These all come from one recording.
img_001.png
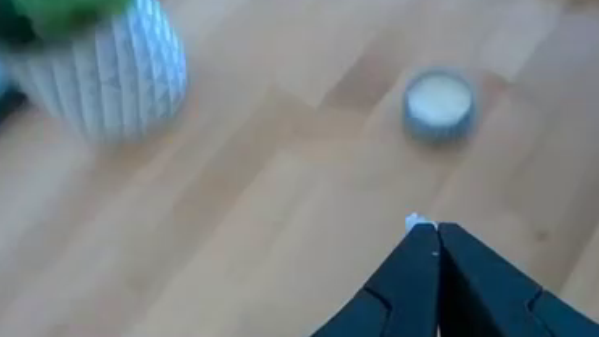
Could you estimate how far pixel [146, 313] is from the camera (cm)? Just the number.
44.2
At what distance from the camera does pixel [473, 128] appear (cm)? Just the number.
45.4
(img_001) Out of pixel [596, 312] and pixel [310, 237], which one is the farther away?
pixel [310, 237]
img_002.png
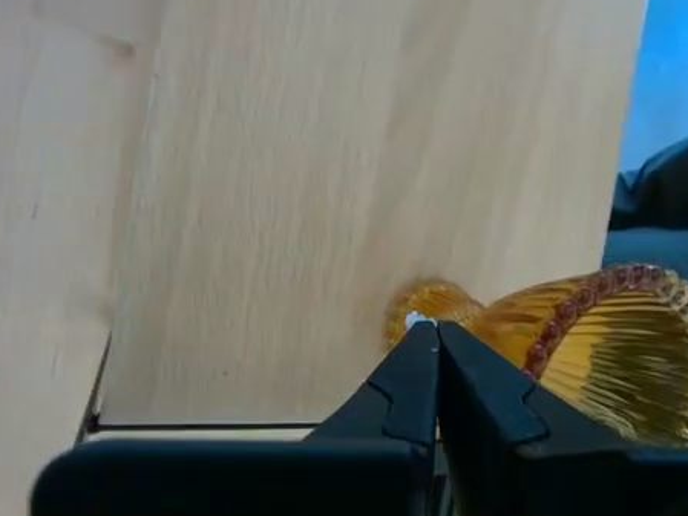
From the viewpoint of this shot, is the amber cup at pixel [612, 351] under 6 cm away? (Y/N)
N
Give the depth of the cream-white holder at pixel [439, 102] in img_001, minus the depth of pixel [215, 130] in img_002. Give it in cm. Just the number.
28.2
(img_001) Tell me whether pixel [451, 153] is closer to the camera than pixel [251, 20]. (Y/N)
Y
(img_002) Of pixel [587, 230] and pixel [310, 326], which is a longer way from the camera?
pixel [587, 230]
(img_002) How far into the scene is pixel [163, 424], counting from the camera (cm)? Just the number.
16.0
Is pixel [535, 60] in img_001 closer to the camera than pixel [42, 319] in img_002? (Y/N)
N
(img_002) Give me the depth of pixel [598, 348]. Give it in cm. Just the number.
13.6
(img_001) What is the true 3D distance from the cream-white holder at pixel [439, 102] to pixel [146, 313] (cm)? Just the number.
29.6
